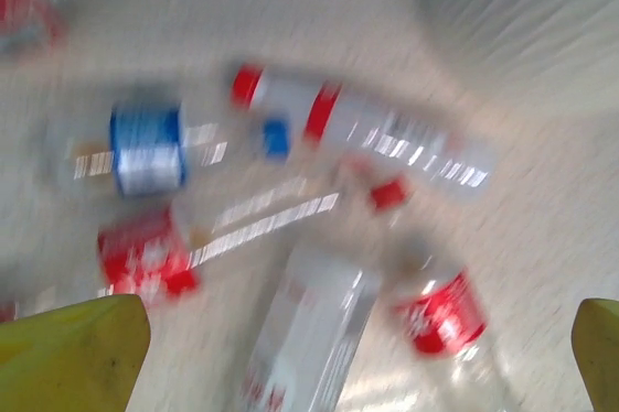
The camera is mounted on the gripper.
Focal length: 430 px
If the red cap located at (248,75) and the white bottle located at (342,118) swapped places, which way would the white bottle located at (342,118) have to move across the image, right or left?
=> Left
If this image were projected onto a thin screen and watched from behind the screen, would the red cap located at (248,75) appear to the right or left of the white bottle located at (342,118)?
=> Right
